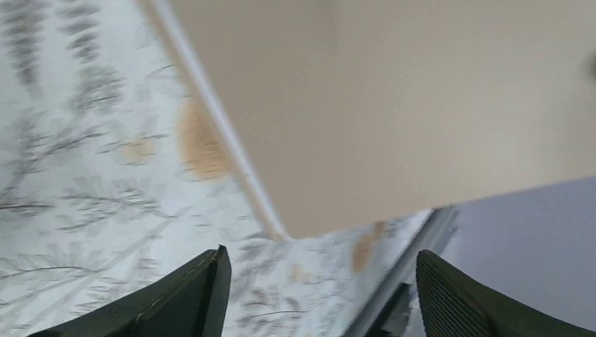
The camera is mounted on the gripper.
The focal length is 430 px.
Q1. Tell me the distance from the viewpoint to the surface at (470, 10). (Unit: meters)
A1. Approximately 0.175 m.

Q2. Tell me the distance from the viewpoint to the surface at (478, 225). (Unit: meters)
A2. Approximately 0.661 m.

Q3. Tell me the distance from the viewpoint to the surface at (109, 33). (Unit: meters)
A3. Approximately 0.169 m.

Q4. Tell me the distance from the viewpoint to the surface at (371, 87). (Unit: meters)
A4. Approximately 0.201 m.

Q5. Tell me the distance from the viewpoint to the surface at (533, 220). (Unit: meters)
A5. Approximately 0.604 m.

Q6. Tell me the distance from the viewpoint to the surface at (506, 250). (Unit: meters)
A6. Approximately 0.651 m.

